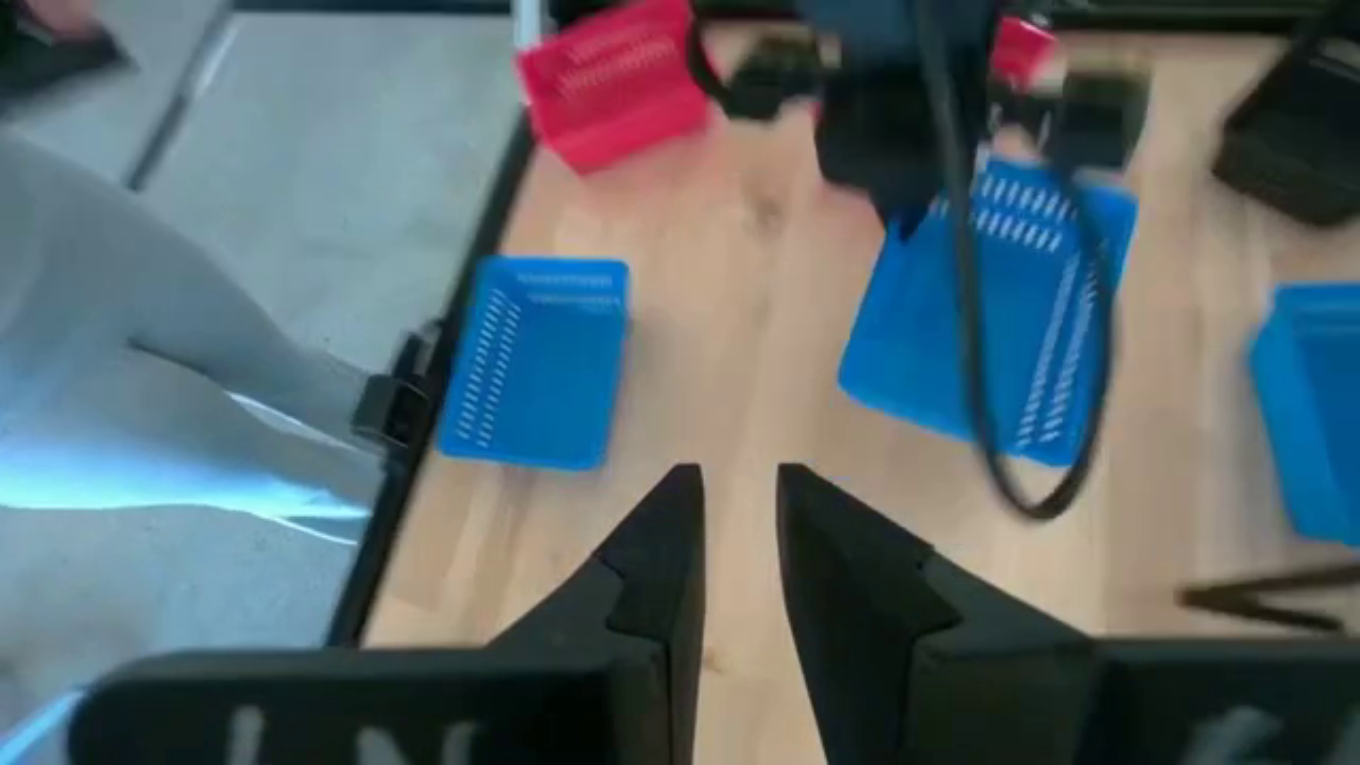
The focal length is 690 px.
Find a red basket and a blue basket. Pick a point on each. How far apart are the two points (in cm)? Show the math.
Red basket: at (587, 105), depth ≈ 62.9 cm
Blue basket: at (525, 415), depth ≈ 52.5 cm
Offset across the image ≈ 28.0 cm
Depth offset = 62.9 − 52.5 = 10.4 cm
Total distance = √(offset across the image² + depth offset²) = √(28.0² + 10.4²) = 29.9 cm
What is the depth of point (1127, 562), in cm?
41.9
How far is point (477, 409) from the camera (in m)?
0.506
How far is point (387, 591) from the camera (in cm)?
50.4
